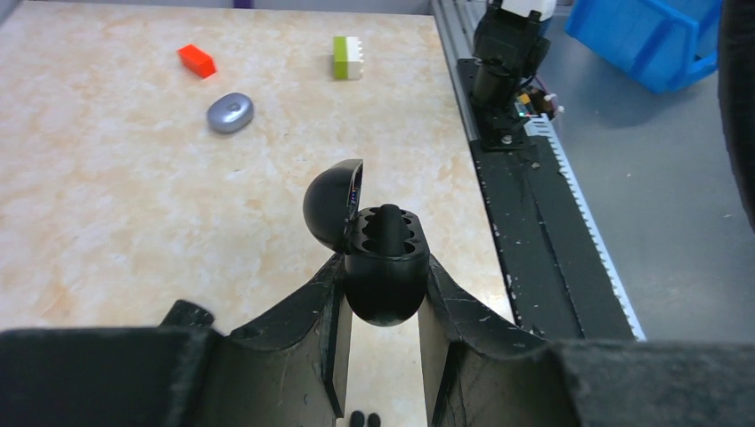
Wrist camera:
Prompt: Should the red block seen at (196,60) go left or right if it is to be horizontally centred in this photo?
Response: right

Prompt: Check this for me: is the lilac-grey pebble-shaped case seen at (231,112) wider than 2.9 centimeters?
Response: yes

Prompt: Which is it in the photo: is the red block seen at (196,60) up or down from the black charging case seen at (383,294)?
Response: up

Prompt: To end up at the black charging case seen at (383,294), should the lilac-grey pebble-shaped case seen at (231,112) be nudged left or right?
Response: right

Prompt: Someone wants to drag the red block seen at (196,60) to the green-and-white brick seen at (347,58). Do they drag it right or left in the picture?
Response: right

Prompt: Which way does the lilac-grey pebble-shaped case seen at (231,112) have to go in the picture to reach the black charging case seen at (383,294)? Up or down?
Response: down

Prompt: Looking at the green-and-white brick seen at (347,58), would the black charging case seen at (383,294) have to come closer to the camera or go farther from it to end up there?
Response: farther

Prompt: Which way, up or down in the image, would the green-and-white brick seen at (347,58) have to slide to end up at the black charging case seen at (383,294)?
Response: down

